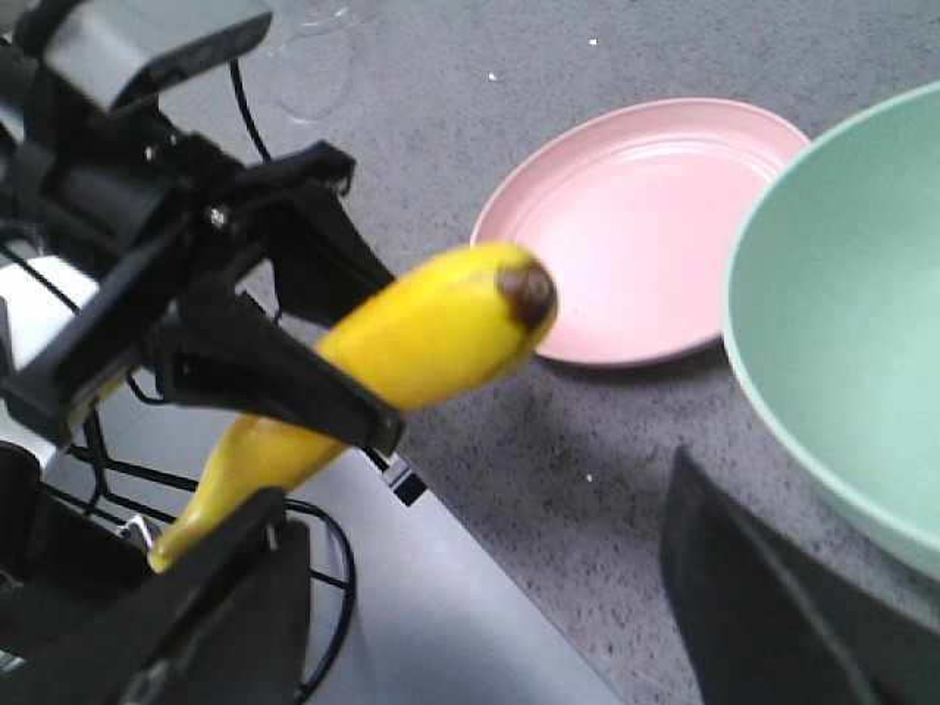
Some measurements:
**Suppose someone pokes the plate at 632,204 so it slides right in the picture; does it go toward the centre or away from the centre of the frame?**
Away from the centre

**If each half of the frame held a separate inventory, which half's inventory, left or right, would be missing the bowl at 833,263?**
Left

